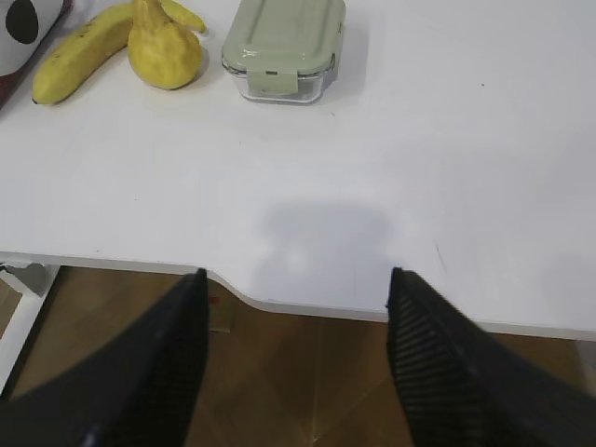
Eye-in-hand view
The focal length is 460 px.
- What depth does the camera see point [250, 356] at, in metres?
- 1.077 metres
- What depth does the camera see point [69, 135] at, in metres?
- 0.430 metres
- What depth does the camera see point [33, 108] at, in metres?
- 0.453 metres
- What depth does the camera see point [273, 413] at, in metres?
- 1.001 metres
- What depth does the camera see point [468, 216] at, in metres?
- 0.361 metres
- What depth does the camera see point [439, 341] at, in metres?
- 0.086 metres
